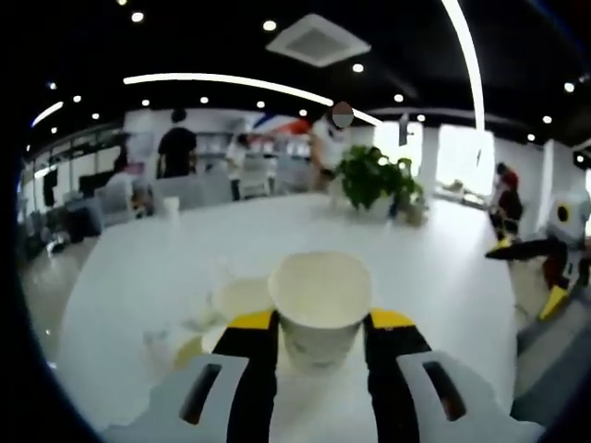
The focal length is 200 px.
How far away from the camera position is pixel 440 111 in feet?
12.864

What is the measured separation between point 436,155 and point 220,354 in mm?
5862

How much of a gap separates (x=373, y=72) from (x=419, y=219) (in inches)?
171.30

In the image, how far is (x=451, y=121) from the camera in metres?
3.827

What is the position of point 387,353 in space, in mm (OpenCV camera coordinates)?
(32, 54, 67)

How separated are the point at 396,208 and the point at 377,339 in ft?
2.477

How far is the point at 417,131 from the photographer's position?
463.7 cm

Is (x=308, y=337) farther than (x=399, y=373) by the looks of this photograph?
Yes

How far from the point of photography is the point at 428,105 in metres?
3.942

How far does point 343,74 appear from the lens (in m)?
3.544

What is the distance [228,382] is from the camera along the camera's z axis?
50mm

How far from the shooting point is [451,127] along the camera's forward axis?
12.751 feet

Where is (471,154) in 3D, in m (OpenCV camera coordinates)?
(4.093, -1.873, 3.624)

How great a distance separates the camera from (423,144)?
15.079ft
